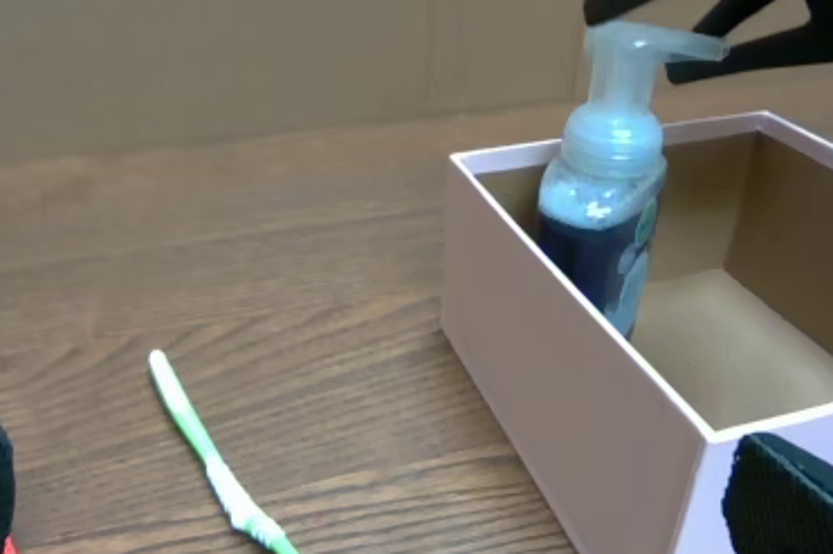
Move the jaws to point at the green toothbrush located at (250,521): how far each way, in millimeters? Along its own axes, the gripper should go toward the green toothbrush located at (250,521) by 47 mm left and 159 mm down.
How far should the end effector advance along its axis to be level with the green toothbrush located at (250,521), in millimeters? The gripper's remaining advance to be level with the green toothbrush located at (250,521) is 123 mm.
